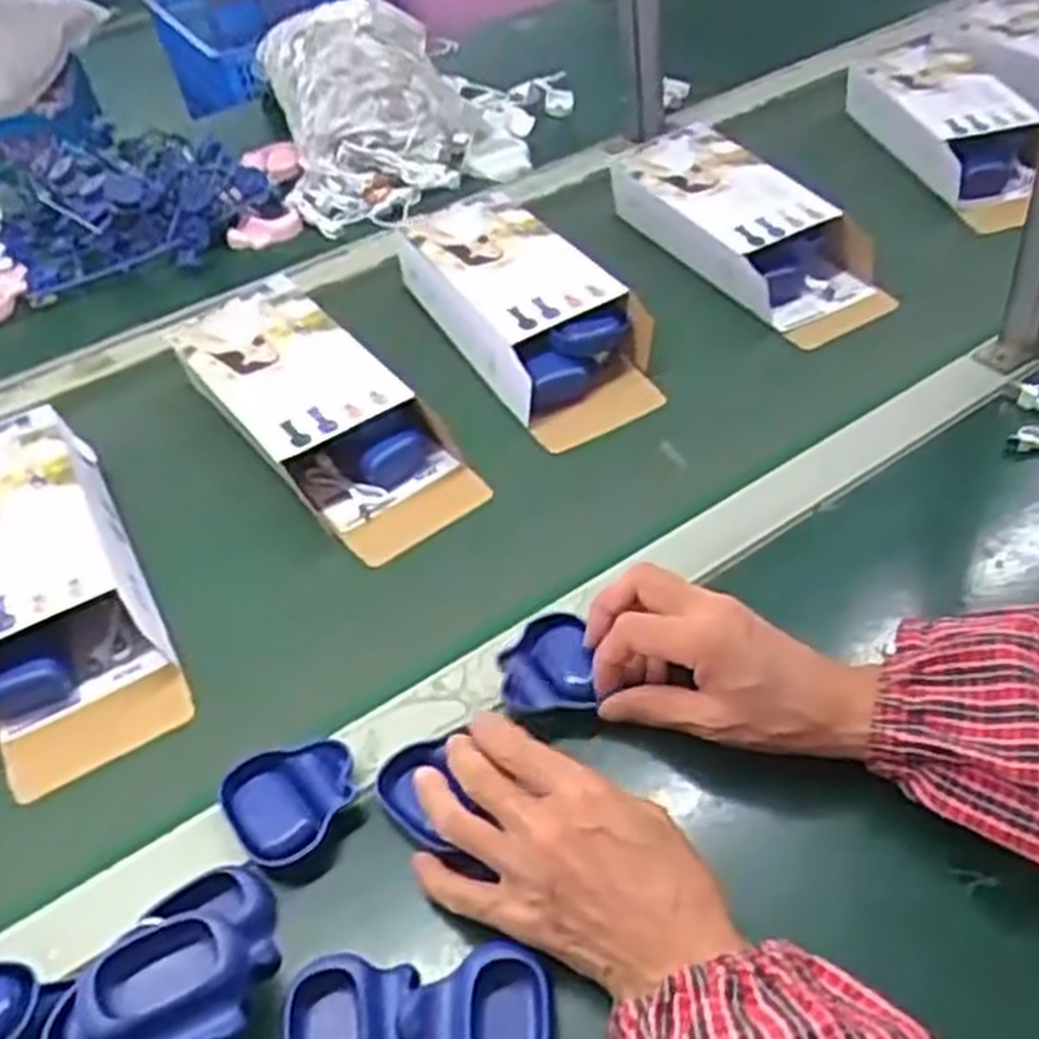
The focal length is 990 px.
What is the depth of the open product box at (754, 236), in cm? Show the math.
Opposite edges: (639, 145), (878, 319)
Real size ≈ 23.1 cm
Apparent size = √((878 − 639)² + (319 − 145)²) = 296 px
Depth = focal length × real size ÷ apparent size = 990 × 23.1 ÷ 296 = 77.3 cm
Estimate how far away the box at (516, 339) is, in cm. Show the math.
Opposite edges: (448, 207), (633, 422)
Real size ≈ 21.1 cm
Apparent size = √((633 − 448)² + (422 − 207)²) = 284 px
Depth = focal length × real size ÷ apparent size = 990 × 21.1 ÷ 284 = 73.6 cm
